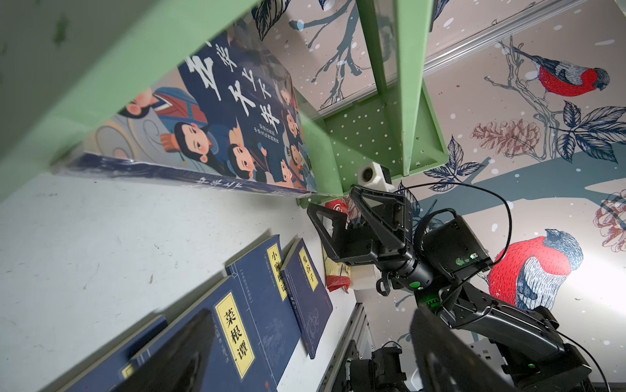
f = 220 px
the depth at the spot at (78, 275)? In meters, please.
0.179 m

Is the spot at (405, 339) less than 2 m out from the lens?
yes

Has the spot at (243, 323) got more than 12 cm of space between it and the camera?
yes

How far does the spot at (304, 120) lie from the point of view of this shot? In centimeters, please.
41.6 cm

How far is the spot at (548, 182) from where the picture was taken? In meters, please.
0.639 m

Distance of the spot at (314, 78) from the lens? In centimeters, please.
72.5 cm

